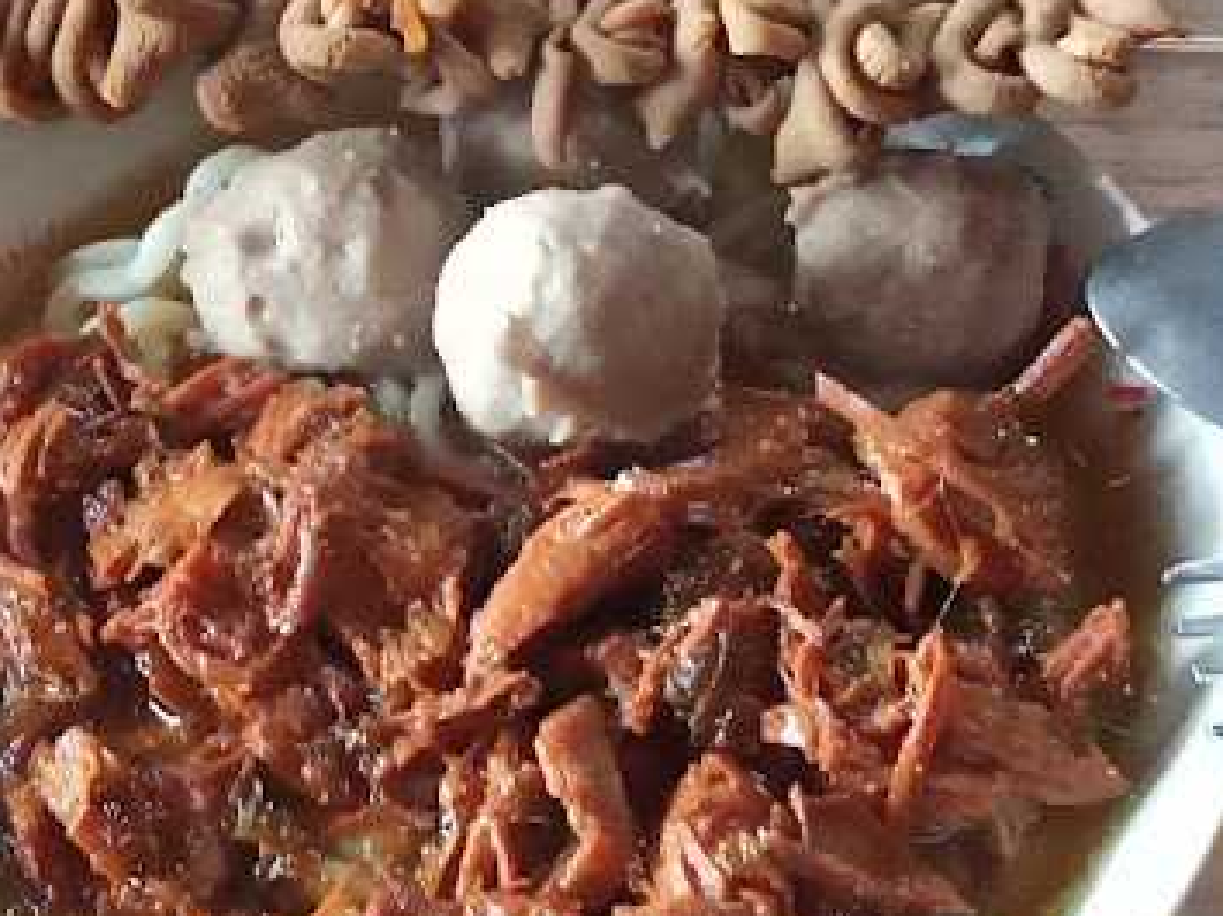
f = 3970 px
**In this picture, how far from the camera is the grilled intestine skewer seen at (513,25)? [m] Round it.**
That's 0.50m.

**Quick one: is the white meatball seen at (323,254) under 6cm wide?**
yep

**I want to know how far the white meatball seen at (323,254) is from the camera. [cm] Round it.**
The white meatball seen at (323,254) sits about 49cm away.

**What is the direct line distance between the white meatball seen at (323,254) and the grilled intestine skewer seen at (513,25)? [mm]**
Close to 37mm.

